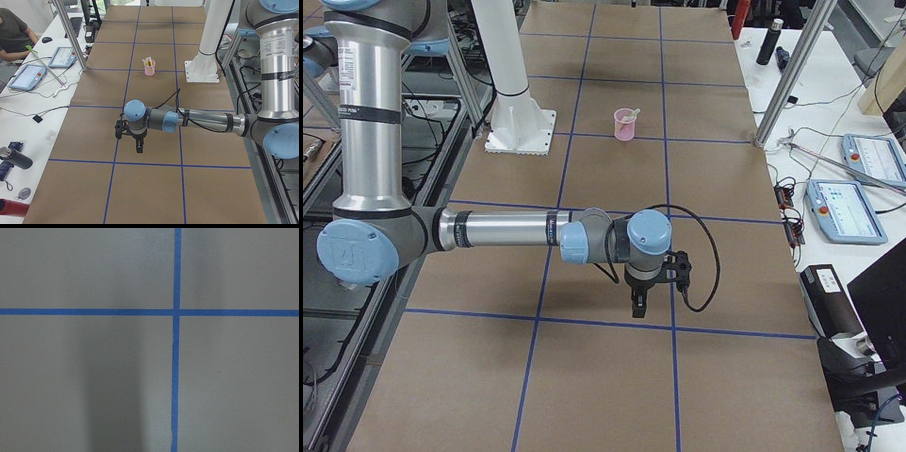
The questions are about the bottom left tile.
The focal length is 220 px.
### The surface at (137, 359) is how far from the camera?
That's 0.338 metres.

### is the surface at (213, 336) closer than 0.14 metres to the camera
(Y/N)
N

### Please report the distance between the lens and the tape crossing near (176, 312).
Around 0.333 metres.

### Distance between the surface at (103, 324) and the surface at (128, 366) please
Close to 0.078 metres.

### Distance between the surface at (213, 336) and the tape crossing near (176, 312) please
approx 0.067 metres

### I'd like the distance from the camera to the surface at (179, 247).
Looks like 0.330 metres.

